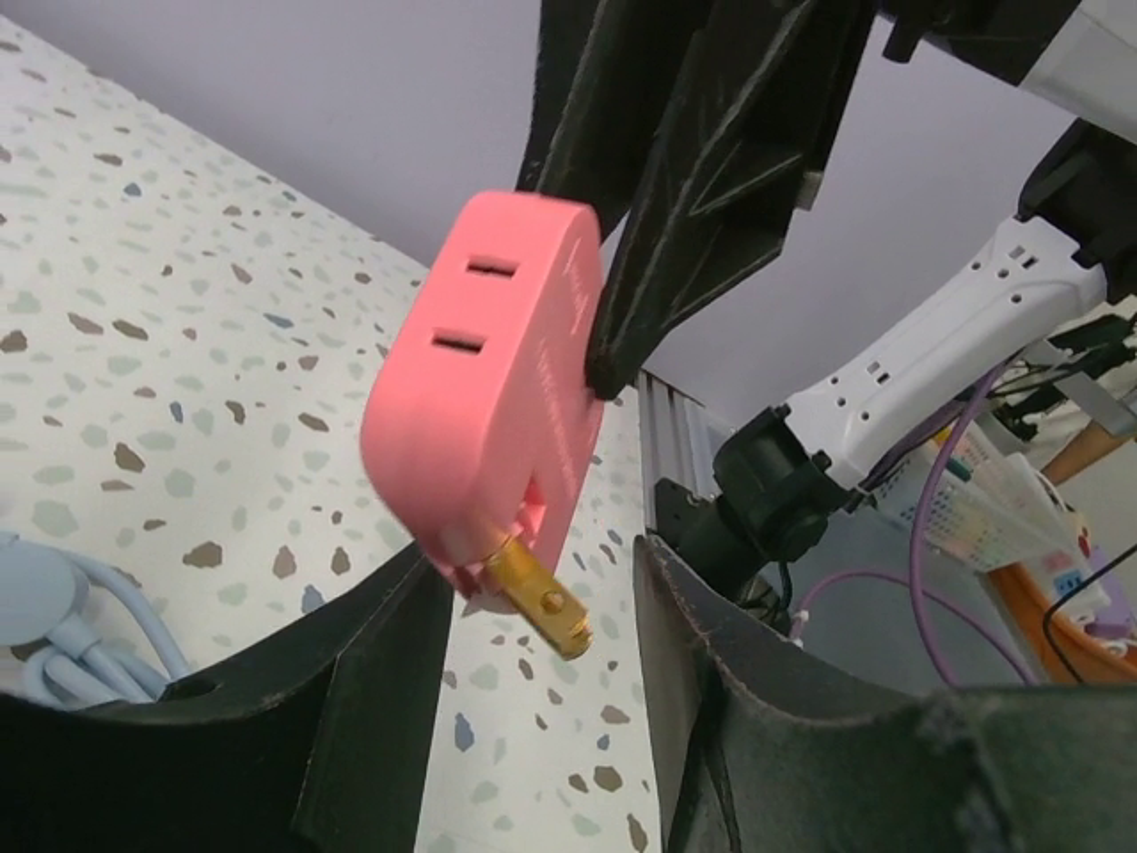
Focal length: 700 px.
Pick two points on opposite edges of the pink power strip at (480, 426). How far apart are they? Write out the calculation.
Actual size ≈ 5.4 cm
Edges: (437, 564), (551, 200)
Size in the image = √((551 - 437)² + (564 - 200)²) = 381 px
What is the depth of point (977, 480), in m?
0.89
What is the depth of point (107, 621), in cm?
29.5
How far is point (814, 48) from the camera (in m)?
0.14
